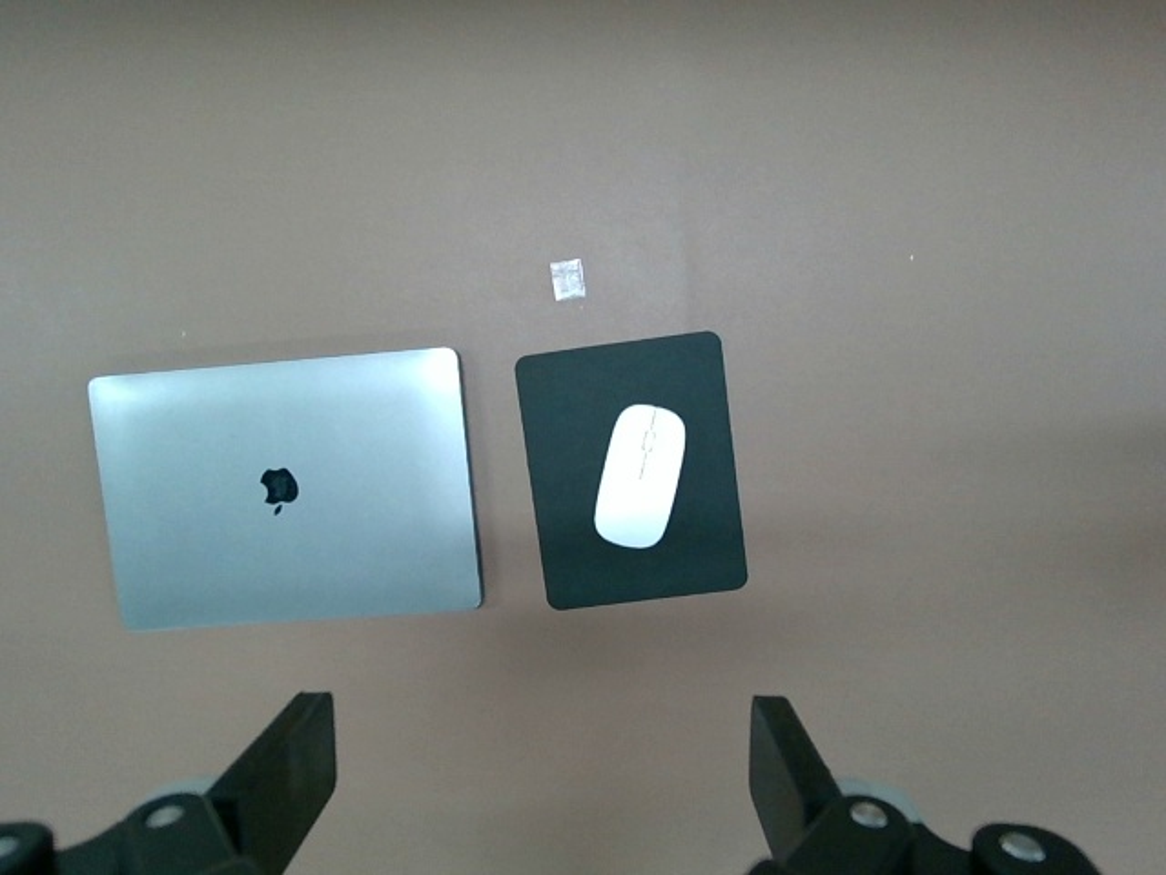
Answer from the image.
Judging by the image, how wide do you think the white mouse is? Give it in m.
0.060
